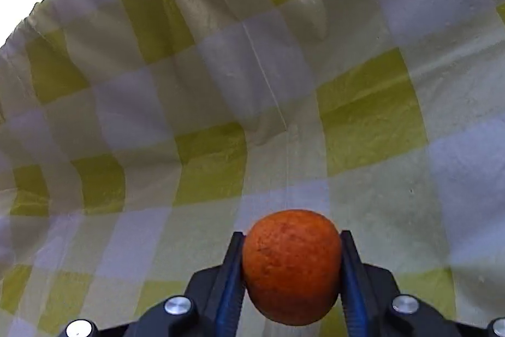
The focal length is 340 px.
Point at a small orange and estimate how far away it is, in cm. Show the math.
Position in the image: (293, 247)
Endpoints: (242, 267), (339, 267)
Apparent size = 339 − 242 = 97 px
Actual size ≈ 3.0 cm
Depth = focal length × actual size / apparent size = 340 × 3.0 / 97 = 10.5 cm
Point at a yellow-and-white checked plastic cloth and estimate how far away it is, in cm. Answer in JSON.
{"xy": [465, 47], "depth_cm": 14.1}
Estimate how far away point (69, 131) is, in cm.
23.2
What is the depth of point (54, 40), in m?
0.20
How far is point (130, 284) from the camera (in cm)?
18.5
